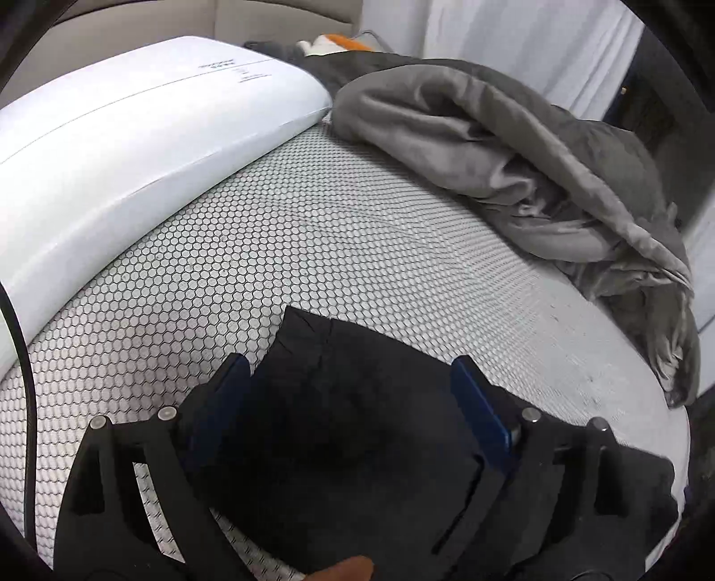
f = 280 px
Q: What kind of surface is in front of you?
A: A pale bed-like surface with a honeycomb pattern
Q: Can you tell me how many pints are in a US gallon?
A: There are 8 pints in a US gallon.
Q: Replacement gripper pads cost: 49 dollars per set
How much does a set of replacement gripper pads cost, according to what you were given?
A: 49 dollars
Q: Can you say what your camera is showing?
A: It shows a dark piece of cloth lying between my gripper's fingers on a pale, honeycomb-patterned surface, with bunched-up grey bedding beyond it.
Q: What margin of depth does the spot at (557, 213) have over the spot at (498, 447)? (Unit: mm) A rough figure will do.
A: 277 millimetres
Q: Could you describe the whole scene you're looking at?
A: My gripper is over a dark cloth spread on a pale surface with a honeycomb pattern. A puffy white object, like a pillow, lies on the left, and crumpled grey bedding is heaped along the far right side. Pale curtains hang in the background.
